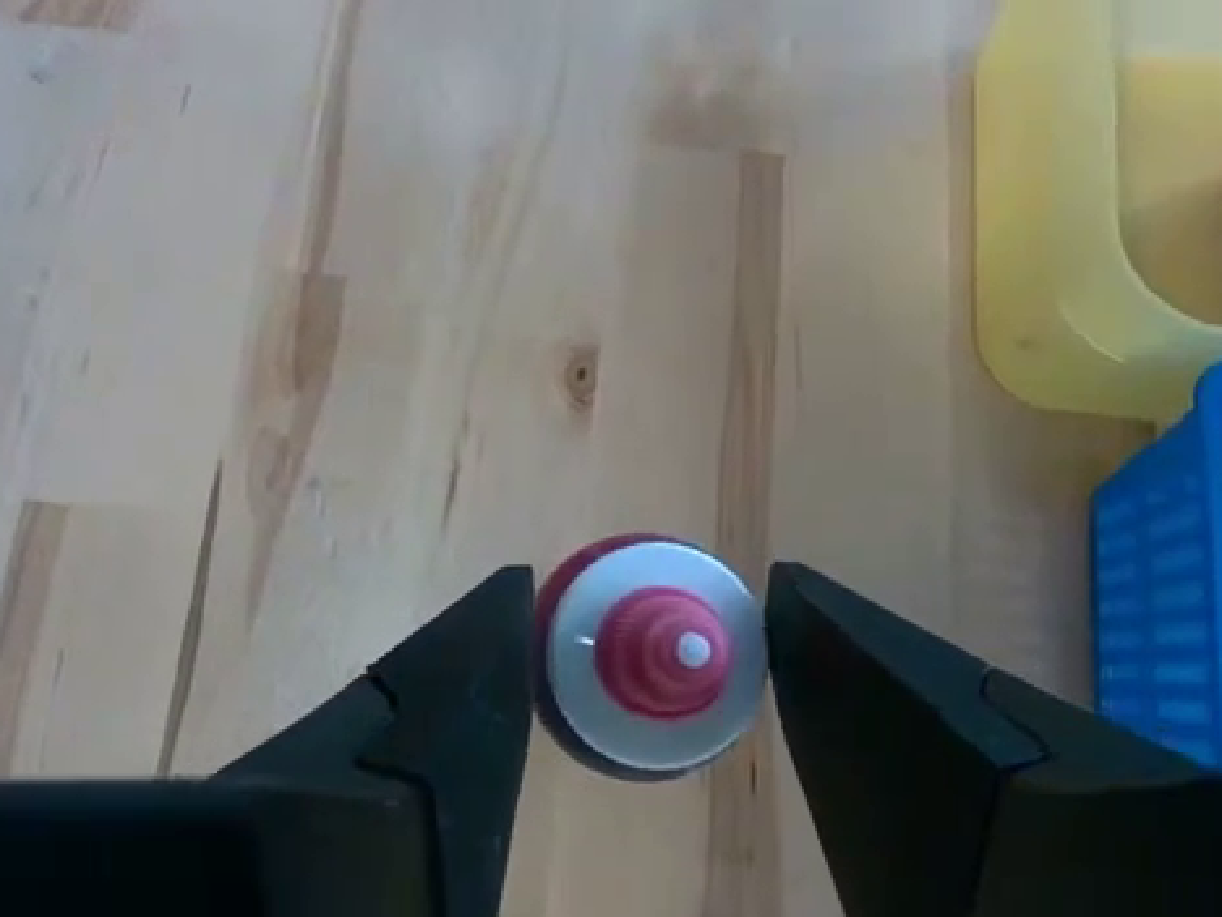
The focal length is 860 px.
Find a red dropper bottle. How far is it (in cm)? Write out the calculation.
Position in the image: (648, 657)
Opposite edges: (644, 780), (656, 537)
Span in pixels = √((656 - 644)² + (780 - 537)²) = 243 px
Physical span ≈ 2.9 cm
Depth = focal length · physical span / span in pixels = 860 · 2.9 / 243 = 10.3 cm
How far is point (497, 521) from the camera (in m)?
0.201
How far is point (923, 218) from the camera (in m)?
0.223
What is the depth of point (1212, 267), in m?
0.221
